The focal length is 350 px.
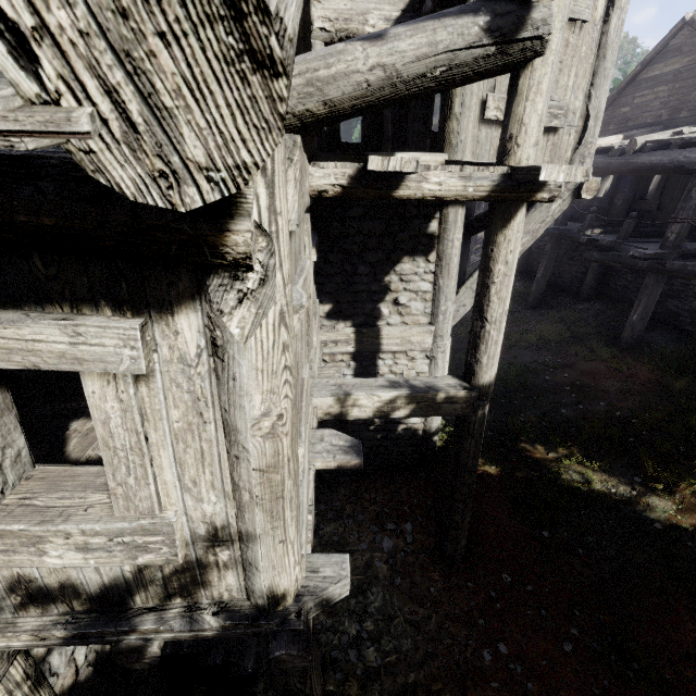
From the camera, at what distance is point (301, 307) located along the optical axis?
220 centimetres

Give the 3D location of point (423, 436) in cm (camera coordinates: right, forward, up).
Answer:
(171, 788, -201)

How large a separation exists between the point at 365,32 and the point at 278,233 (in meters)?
7.59

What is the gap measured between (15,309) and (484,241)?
4.24m

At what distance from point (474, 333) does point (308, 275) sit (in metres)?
2.53

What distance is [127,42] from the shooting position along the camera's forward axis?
657 mm

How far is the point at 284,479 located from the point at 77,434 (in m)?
3.13

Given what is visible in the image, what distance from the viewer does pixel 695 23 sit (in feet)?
34.3

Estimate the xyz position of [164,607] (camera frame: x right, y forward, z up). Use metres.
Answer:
(-1.26, 2.39, -1.78)

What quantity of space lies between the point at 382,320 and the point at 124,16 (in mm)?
6153

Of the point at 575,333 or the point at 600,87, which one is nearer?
the point at 600,87

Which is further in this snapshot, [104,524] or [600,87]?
[600,87]

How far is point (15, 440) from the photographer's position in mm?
2150

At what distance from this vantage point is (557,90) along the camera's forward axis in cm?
535

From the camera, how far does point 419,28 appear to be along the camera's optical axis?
3059mm

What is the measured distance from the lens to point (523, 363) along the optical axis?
10148 millimetres

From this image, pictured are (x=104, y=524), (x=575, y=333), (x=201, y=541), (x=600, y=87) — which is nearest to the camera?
(x=104, y=524)

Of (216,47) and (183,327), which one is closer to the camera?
(216,47)

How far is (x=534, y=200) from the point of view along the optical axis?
3820 mm

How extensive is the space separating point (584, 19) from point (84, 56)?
23.3 ft

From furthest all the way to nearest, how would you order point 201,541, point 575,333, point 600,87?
point 575,333, point 600,87, point 201,541

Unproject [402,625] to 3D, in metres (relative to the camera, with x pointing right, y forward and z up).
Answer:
(0.87, 5.53, -4.42)

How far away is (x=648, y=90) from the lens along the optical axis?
12023 mm
